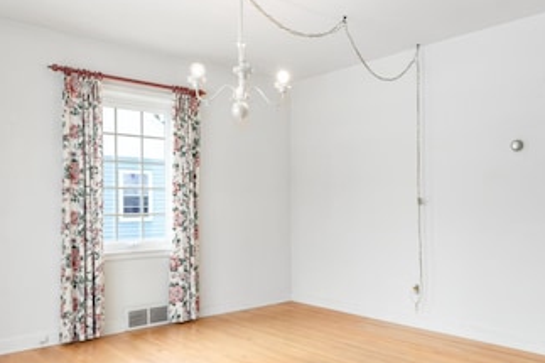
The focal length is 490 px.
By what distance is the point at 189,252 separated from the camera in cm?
554

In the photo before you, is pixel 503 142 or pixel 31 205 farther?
pixel 31 205

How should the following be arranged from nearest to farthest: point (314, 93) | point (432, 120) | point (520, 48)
1. point (520, 48)
2. point (432, 120)
3. point (314, 93)

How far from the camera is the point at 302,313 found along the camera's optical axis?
18.7ft

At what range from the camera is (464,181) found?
4.39 m

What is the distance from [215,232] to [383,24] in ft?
9.81

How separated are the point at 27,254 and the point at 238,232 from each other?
6.92ft

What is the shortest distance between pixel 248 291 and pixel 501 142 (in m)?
3.48

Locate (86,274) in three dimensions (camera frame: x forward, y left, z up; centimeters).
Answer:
(500, 167, -88)

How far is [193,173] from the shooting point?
18.5 feet

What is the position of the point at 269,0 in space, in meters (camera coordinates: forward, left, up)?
(3.98, -0.01, 1.38)

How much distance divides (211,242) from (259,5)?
2790 mm

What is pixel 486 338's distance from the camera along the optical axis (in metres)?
4.10

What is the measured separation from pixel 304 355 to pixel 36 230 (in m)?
2.66

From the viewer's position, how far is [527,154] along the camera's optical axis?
12.7ft

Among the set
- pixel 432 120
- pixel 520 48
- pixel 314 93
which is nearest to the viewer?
pixel 520 48

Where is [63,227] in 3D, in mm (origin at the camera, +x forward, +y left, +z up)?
(4967, 1838, -436)

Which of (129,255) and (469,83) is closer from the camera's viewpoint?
(469,83)

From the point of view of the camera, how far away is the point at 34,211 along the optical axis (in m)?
4.92

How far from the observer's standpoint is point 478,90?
4.31 m

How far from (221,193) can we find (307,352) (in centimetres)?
236

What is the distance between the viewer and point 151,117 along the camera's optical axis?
5.78m
